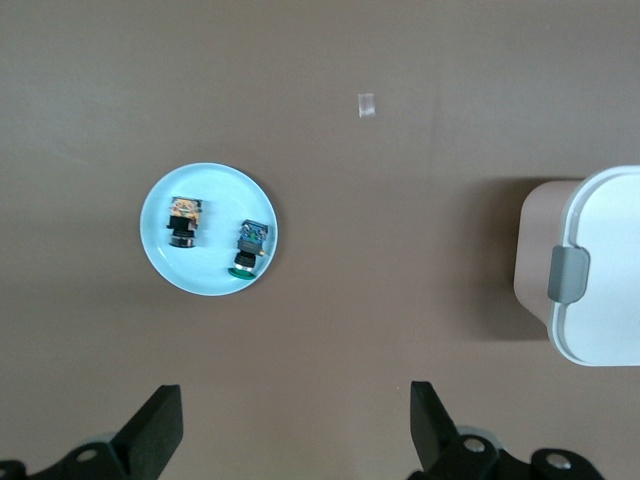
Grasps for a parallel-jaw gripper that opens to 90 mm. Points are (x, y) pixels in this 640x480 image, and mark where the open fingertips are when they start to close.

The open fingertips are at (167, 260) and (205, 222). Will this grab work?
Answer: No

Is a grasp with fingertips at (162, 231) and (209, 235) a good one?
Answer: Yes

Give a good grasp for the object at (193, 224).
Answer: [[166, 216], [208, 224]]

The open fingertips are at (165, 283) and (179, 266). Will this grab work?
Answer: Yes

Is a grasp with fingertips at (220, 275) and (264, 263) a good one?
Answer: No

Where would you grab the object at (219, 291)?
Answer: [[228, 251], [257, 286]]

